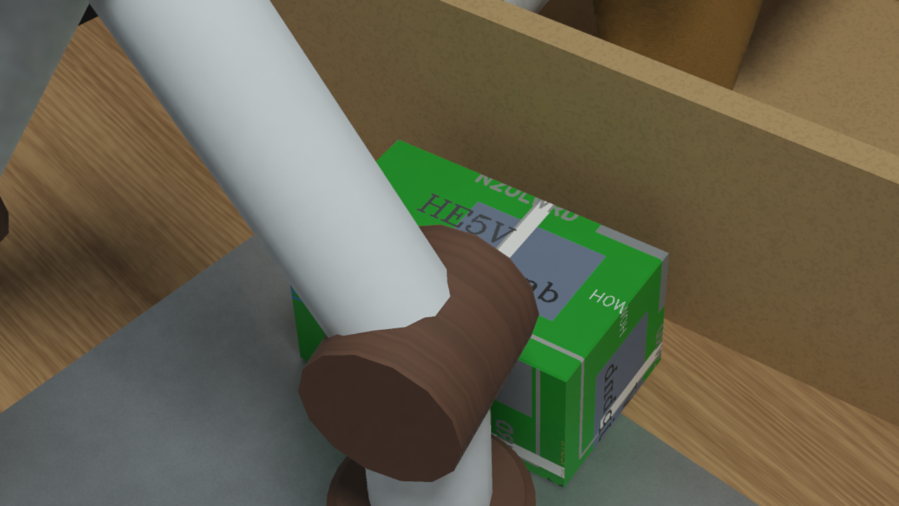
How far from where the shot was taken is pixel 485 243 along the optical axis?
57.4 centimetres

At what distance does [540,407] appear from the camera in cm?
64.8

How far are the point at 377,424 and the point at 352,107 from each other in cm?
24.6

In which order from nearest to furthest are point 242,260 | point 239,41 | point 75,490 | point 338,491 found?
point 239,41
point 338,491
point 75,490
point 242,260

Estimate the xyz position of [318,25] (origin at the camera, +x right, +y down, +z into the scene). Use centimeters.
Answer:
(-5.6, -9.7, 75.2)

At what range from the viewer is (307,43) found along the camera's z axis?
30.10 inches

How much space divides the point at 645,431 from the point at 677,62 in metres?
0.185

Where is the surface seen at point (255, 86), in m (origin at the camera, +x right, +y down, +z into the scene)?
(-0.056, -0.048, 0.507)

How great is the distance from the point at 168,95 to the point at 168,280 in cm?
26.0

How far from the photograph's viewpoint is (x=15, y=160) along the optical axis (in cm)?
81.8

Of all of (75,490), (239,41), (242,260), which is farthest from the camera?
(242,260)

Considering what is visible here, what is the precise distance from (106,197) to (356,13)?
15.4 centimetres

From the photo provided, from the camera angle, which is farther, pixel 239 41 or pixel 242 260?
pixel 242 260

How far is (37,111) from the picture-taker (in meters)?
0.843

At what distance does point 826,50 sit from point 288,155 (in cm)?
41.2

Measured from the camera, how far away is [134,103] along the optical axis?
2.771 feet

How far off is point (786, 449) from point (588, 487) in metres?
0.080

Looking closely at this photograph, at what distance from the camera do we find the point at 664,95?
65.4 cm

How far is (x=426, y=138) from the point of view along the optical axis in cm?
75.6

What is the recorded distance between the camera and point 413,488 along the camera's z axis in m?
0.592

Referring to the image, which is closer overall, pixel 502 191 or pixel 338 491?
pixel 338 491

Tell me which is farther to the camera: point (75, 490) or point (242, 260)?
point (242, 260)

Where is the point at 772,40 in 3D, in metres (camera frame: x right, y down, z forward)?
(0.157, -0.103, 0.858)
